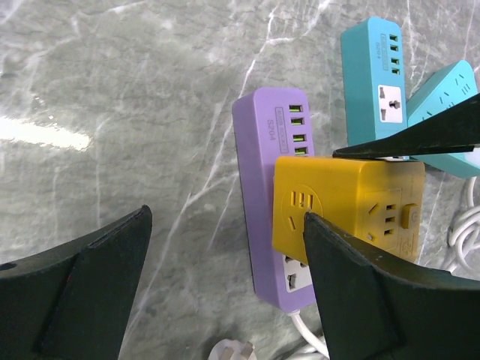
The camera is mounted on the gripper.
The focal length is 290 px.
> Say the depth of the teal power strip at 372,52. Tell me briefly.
It's 25.8 cm away.
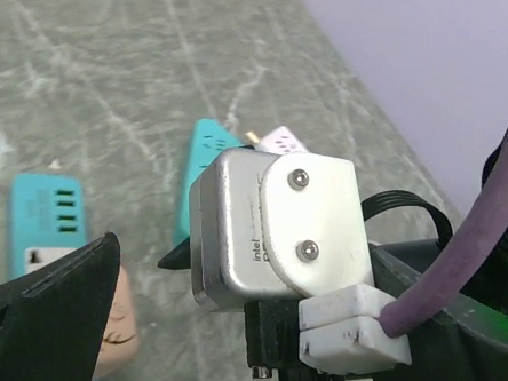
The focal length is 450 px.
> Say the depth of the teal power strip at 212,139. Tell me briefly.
It's 46.1 cm away.
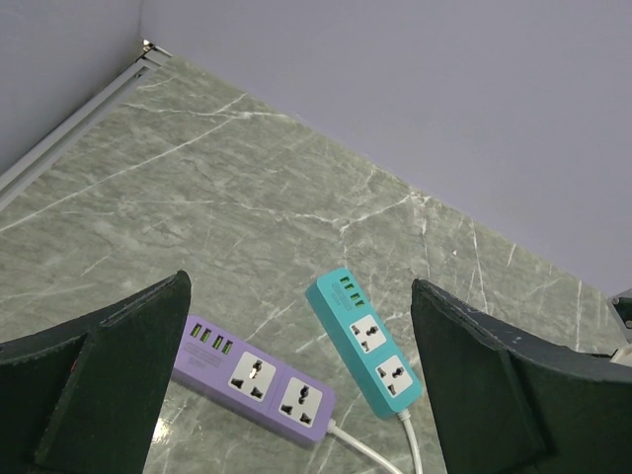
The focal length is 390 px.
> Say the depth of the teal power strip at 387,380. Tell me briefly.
It's 39.0 cm away.
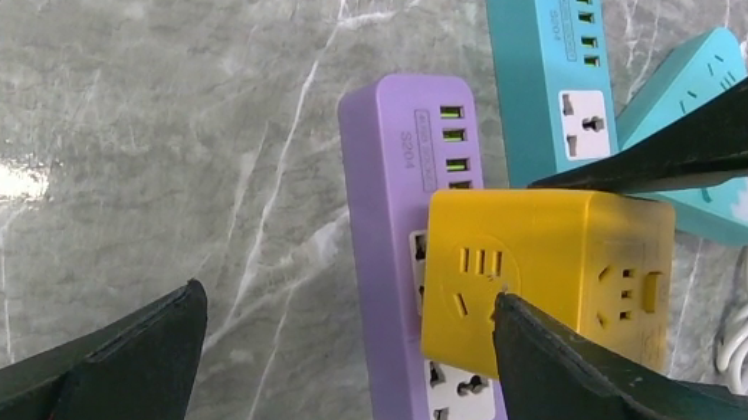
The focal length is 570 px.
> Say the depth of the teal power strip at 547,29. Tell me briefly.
It's 26.3 cm away.
